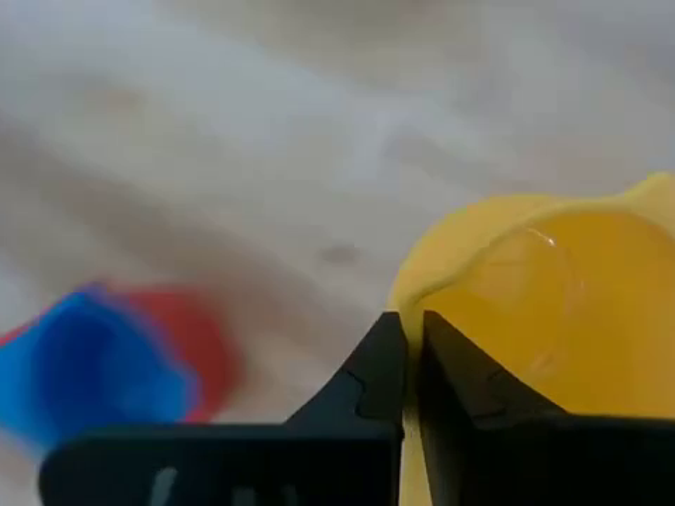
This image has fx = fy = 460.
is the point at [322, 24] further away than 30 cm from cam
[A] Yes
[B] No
B
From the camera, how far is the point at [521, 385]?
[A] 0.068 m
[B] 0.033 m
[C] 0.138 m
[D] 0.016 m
A
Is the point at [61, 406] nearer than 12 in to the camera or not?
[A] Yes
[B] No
A
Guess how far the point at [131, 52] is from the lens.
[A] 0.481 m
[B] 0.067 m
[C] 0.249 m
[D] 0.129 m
C
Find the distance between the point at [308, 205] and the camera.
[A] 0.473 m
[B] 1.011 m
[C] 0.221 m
C
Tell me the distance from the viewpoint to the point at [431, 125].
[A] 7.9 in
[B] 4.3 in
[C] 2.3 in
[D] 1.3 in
A
